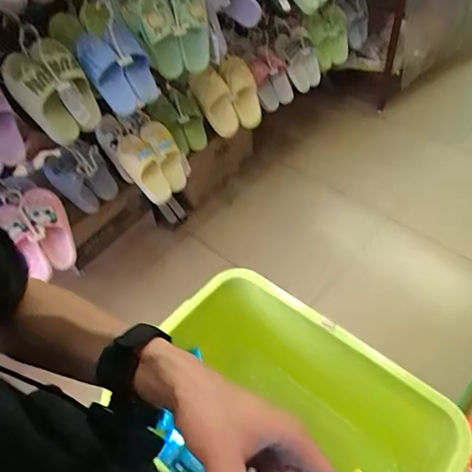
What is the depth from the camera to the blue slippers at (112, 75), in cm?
121.4
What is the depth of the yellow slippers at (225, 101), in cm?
156.5
